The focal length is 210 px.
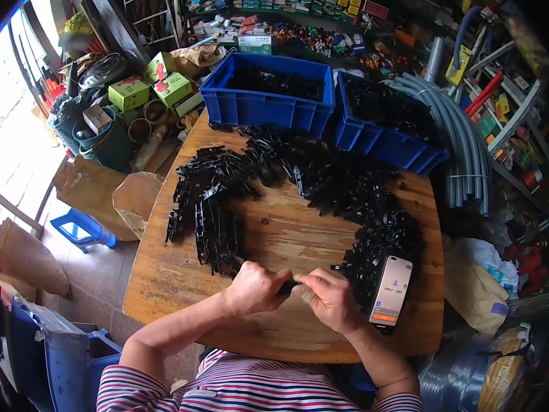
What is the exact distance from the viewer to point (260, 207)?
448 mm

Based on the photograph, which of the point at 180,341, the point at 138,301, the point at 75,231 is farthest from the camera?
the point at 75,231

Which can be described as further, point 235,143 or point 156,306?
point 235,143

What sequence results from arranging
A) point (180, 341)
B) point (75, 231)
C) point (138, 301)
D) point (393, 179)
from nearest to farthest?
point (180, 341) < point (138, 301) < point (393, 179) < point (75, 231)

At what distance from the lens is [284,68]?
0.593 m

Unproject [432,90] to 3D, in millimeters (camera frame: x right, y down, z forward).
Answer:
(693, -514, 618)

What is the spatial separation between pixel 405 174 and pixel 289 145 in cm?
36.0

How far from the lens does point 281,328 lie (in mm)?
341

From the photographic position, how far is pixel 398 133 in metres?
0.431

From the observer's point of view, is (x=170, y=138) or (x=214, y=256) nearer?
(x=214, y=256)

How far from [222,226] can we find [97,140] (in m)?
1.043

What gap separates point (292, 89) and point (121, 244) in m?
1.329

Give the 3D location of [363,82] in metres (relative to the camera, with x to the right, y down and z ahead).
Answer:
(0.255, -0.355, 0.492)

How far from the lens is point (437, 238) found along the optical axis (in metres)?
0.449

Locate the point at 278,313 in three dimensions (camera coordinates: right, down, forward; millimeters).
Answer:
(9, 198, 353)

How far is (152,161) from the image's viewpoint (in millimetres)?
1133

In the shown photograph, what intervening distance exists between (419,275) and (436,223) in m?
0.178

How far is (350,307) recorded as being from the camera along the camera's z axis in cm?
25.9

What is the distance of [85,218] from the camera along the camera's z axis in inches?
33.25

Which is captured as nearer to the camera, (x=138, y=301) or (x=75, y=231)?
(x=138, y=301)

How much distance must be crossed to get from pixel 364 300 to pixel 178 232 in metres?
0.405

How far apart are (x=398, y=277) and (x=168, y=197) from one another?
526mm

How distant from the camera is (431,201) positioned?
49.9cm
